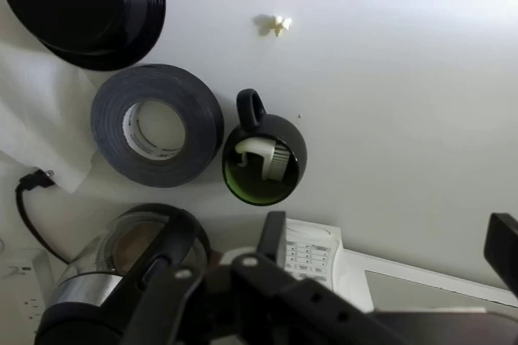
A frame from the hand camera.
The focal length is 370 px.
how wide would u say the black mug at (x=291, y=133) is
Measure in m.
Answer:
Best guess: 0.096 meters.
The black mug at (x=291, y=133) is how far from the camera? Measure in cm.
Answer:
Somewhere near 44.0 centimeters.
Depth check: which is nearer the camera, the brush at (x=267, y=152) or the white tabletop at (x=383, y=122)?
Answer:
The brush is the nearer one.
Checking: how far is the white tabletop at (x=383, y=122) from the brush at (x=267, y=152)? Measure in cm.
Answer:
The distance is about 18.1 centimeters.
